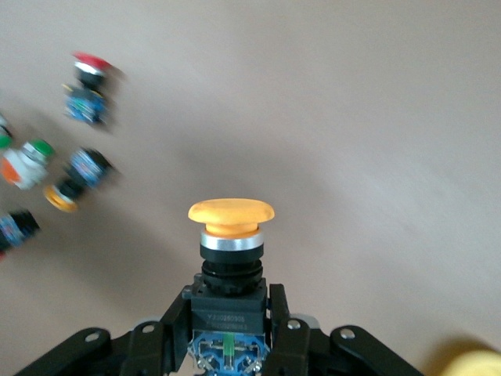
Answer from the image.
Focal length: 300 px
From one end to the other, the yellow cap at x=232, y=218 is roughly 3.8 centimetres.
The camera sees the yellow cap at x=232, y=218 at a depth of 12.6 centimetres.
